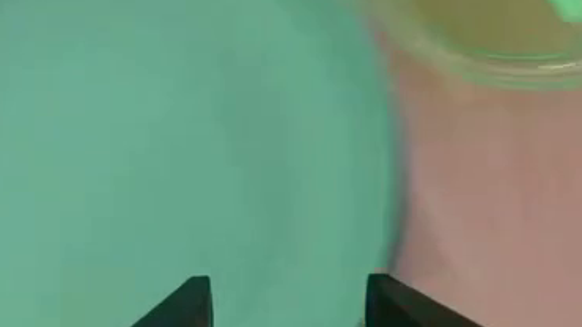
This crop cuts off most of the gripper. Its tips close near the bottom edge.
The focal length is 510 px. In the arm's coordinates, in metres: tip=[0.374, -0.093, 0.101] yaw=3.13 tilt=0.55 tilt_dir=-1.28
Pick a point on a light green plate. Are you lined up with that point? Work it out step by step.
Light green plate: pixel (87, 128)
Where the gripper would land: (301, 312)
Error right in the image ~ -0.089 m
Error up in the image ~ 0.077 m
Image right, in the arm's axes = (cos(yaw), sin(yaw)) = (cos(3.13), sin(3.13)) = (-1.000, 0.012)
Image up, in the arm's axes = (-sin(yaw), cos(yaw)) = (-0.012, -1.000)
Move = error right * image right + error up * image up = -0.089 * (-1.000, 0.012) + 0.077 * (-0.012, -1.000) = (0.088, -0.078) m
Goal = tip + move = (0.374, -0.093) + (0.088, -0.078) = (0.462, -0.171) m
Distance to move = sqrt(0.088**2 + (-0.078)**2) = 0.118 m
Lined up (within 0.02 m)? 0.118 >= 0.02, so no
